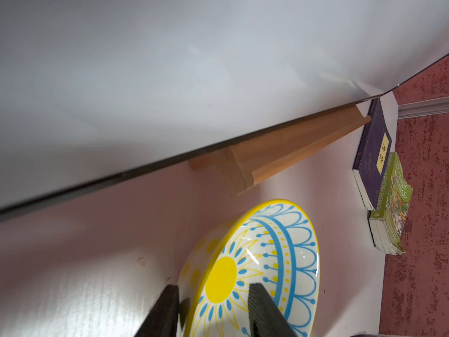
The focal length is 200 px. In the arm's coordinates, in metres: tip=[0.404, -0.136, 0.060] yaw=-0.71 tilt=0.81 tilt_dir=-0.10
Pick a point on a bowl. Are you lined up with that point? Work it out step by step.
Bowl: at (259, 248)
Going straight down, the gripper lands at: (166, 259)
Error right in the image ≈ 0.068 m
Error up in the image ≈ -0.004 m
Image right, in the arm's axes = (cos(yaw), sin(yaw)) = (cos(-0.71), sin(-0.71)) = (0.758, -0.652)
Image up, in the arm's axes = (-sin(yaw), cos(yaw)) = (0.652, 0.758)
Move = error right * image right + error up * image up = 0.068 * (0.758, -0.652) + (-0.004) * (0.652, 0.758) = (0.049, -0.047) m
Target = tip + move = (0.404, -0.136) + (0.049, -0.047) = (0.453, -0.183) m
Distance to move = sqrt(0.049^2 + (-0.047)^2) = 0.068 m
Lined up (within 0.02 m)? 0.068 >= 0.02, so no
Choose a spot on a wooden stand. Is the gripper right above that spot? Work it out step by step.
Wooden stand: at (249, 162)
Going straight down, the gripper lands at: (166, 259)
Error right in the image ≈ 0.013 m
Error up in the image ≈ 0.057 m
Image right, in the arm's axes = (cos(yaw), sin(yaw)) = (cos(-0.71), sin(-0.71)) = (0.758, -0.652)
Image up, in the arm's axes = (-sin(yaw), cos(yaw)) = (0.652, 0.758)
Move = error right * image right + error up * image up = 0.013 * (0.758, -0.652) + 0.057 * (0.652, 0.758) = (0.047, 0.035) m
Target = tip + move = (0.404, -0.136) + (0.047, 0.035) = (0.451, -0.101) m
Distance to move = sqrt(0.047^2 + 0.035^2) = 0.059 m
Lined up (within 0.02 m)? 0.059 >= 0.02, so no
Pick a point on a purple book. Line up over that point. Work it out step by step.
Purple book: at (371, 160)
Going straight down, the gripper lands at: (166, 259)
Error right in the image ≈ 0.437 m
Error up in the image ≈ 0.068 m
Image right, in the arm's axes = (cos(yaw), sin(yaw)) = (cos(-0.71), sin(-0.71)) = (0.758, -0.652)
Image up, in the arm's axes = (-sin(yaw), cos(yaw)) = (0.652, 0.758)
Move = error right * image right + error up * image up = 0.437 * (0.758, -0.652) + 0.068 * (0.652, 0.758) = (0.376, -0.233) m
Target = tip + move = (0.404, -0.136) + (0.376, -0.233) = (0.780, -0.369) m
Distance to move = sqrt(0.376^2 + (-0.233)^2) = 0.442 m
Lined up before moving (within 0.02 m)? 0.442 >= 0.02, so no
